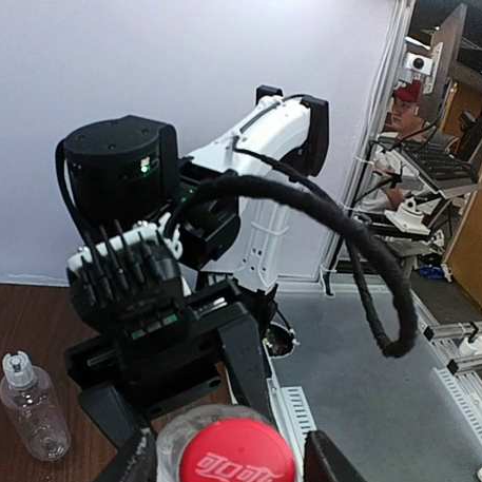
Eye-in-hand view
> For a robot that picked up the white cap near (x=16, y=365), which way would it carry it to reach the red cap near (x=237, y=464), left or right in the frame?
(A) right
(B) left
(A) right
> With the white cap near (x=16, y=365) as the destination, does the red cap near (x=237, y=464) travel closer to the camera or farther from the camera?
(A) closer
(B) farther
(B) farther
